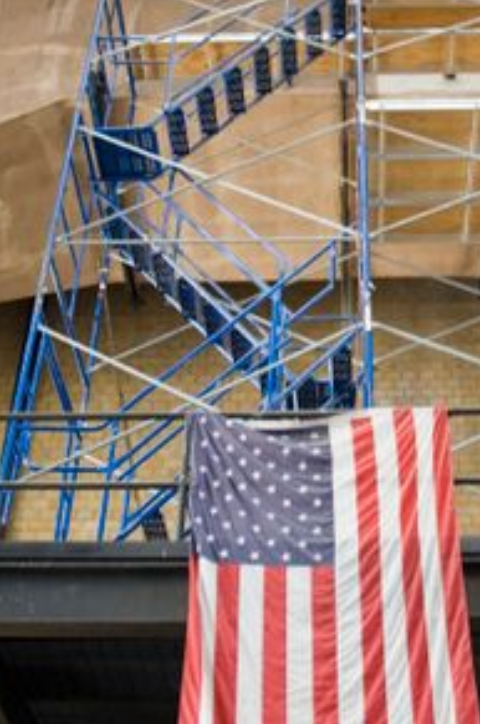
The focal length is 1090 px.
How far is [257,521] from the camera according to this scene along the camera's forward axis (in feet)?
23.2

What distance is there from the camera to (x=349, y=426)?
740 cm

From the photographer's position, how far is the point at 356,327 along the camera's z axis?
948 centimetres

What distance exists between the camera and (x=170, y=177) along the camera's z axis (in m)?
13.0

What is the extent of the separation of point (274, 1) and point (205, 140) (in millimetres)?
3404

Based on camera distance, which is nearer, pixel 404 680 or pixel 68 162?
pixel 404 680

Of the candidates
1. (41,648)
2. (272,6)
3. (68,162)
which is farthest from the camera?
(272,6)

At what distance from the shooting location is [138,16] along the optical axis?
49.7 feet

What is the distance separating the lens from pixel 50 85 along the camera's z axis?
13.9m

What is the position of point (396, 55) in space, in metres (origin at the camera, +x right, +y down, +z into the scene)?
(2.03, -3.98, 13.83)

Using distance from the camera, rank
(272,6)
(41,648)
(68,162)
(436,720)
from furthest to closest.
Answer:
1. (272,6)
2. (68,162)
3. (41,648)
4. (436,720)

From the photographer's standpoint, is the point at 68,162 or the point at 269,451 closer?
the point at 269,451

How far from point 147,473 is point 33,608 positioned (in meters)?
6.11

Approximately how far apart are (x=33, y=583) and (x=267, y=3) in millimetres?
9978

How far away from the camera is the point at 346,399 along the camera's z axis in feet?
33.7

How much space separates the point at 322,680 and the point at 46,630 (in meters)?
2.08

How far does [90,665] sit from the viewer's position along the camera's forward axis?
8.54 meters

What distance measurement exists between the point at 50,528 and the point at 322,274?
4.73 metres

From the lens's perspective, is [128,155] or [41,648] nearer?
[41,648]

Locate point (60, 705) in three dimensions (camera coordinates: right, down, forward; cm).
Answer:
(-141, 272, 917)

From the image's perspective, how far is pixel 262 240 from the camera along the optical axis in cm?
1263

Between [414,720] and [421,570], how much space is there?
874 mm

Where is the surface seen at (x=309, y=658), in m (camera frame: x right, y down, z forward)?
(0.42, 1.75, 6.65)
